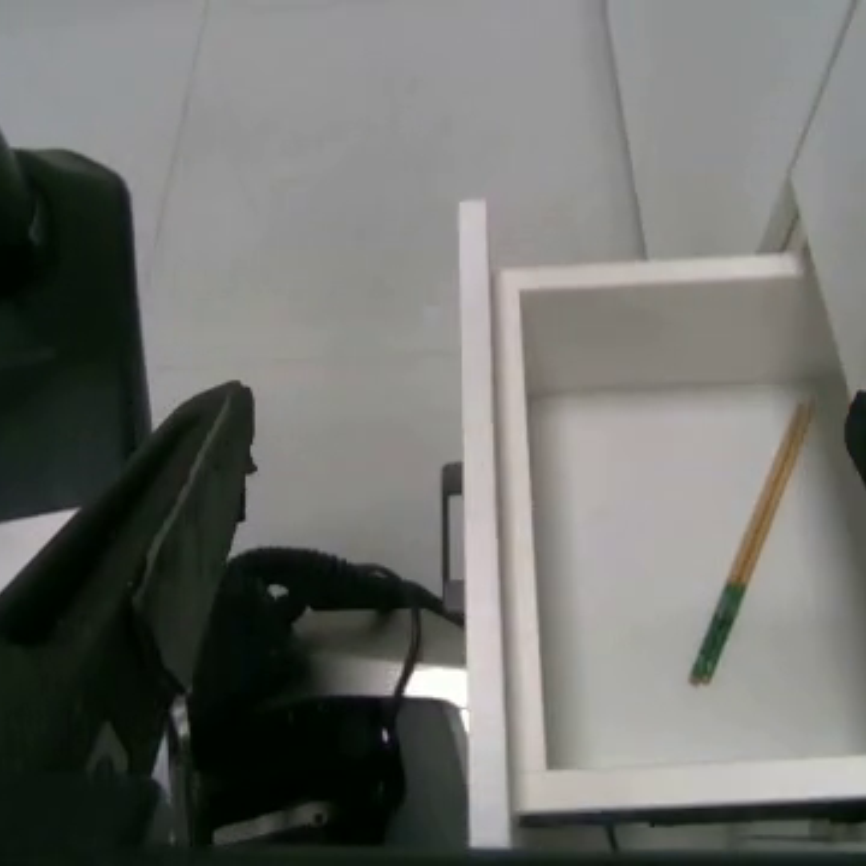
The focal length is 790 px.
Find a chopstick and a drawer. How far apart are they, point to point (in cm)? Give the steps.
Chopstick: pixel (780, 470), depth ≈ 59.7 cm
Drawer: pixel (648, 362), depth ≈ 59.4 cm
Gap in the image plane ≈ 13.1 cm
Depth gap = 59.7 − 59.4 = 0.3 cm
Total distance = √(gap in the image plane² + depth gap²) = √(13.1² + 0.3²) = 13.1 cm
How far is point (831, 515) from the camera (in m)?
0.58
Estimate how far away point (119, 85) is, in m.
1.39
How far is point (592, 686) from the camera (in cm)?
53.9
